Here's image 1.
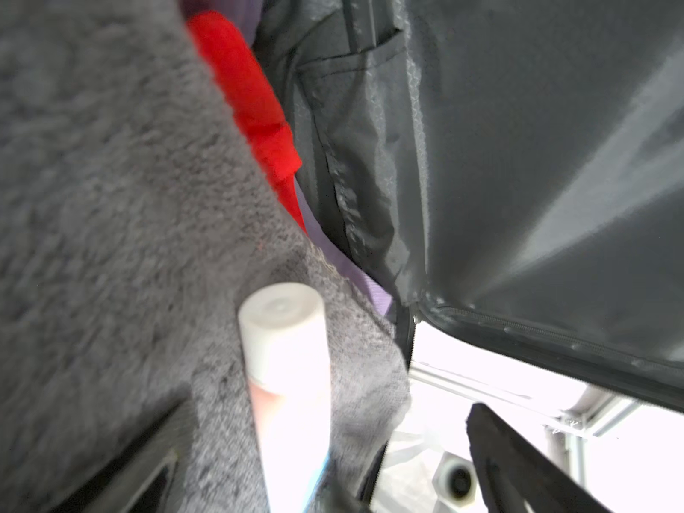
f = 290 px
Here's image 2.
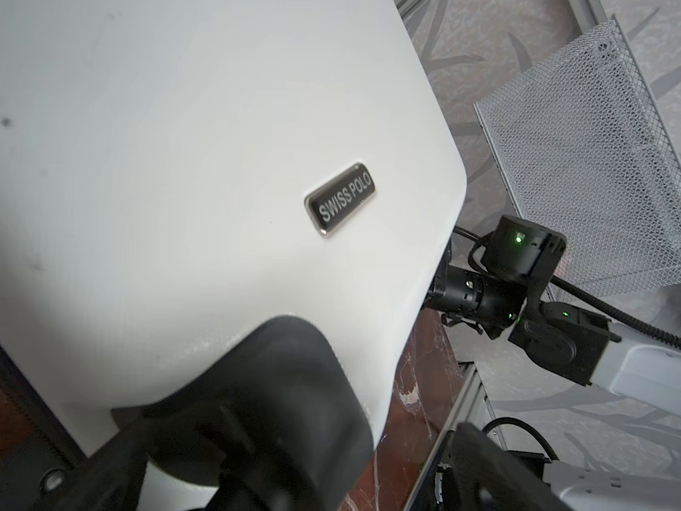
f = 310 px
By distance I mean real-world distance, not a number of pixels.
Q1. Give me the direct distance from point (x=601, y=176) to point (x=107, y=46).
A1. That's roughly 69.8 cm.

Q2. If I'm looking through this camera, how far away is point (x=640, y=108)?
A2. The depth is 52.7 cm.

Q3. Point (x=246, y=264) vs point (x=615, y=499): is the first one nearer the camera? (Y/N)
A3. Y

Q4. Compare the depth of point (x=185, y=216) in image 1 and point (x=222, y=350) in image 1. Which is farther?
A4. Point (x=222, y=350) in image 1 is the farther one.

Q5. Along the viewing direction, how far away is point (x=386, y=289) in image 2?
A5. 16.2 cm, roughly.

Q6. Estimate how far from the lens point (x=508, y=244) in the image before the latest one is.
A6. Roughly 24.2 cm from the viewpoint.

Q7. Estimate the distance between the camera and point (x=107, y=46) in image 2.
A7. It's 8.1 cm away.

